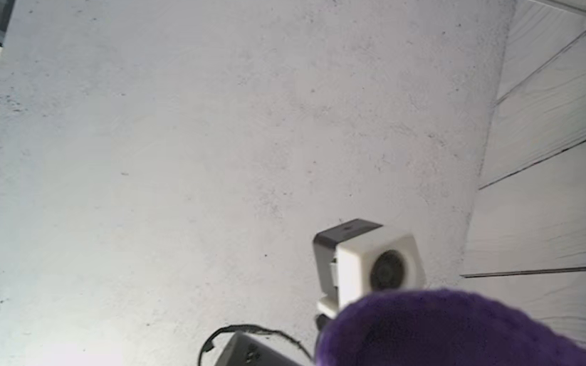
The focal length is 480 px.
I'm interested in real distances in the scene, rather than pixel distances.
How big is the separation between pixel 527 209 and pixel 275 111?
1.279 feet

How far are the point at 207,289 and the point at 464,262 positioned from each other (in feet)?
1.198

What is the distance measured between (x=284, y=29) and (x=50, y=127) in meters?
0.339

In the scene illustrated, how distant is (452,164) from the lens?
0.673 m

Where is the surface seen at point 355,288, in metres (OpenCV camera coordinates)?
(0.028, 0.042, 0.208)

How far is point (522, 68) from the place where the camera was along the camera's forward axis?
660 millimetres

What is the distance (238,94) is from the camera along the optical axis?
0.682m

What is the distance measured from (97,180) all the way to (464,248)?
52.0 cm

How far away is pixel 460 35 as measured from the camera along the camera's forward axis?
0.668 m

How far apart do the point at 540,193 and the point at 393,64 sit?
0.914 feet

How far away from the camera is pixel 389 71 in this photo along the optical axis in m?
0.674

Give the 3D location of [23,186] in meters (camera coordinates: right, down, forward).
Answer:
(-0.352, 0.002, 0.694)

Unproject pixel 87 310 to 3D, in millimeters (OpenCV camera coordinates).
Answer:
(-268, 157, 694)

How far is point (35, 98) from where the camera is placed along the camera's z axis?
0.691m

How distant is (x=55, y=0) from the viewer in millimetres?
687

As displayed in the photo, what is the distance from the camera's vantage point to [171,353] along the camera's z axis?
69.2cm

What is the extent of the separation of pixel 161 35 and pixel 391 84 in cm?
32.7

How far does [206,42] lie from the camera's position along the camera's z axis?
2.238 feet
